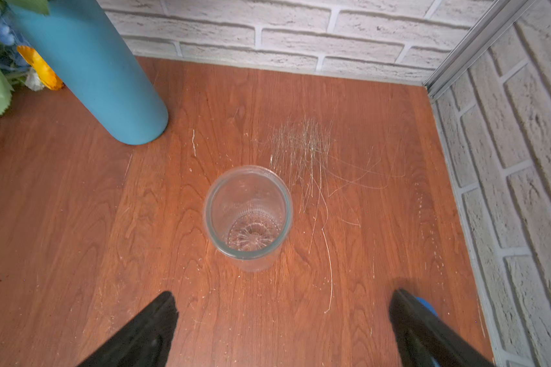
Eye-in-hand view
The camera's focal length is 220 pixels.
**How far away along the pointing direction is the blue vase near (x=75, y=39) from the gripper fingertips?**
Looks like 0.203 m.

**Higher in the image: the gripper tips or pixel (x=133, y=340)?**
In the image, the gripper tips appear higher than pixel (x=133, y=340).

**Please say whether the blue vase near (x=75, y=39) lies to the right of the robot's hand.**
No.

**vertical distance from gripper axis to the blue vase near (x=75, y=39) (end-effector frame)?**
Estimate: 0.106 m up.

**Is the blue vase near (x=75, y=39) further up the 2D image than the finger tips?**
Yes.

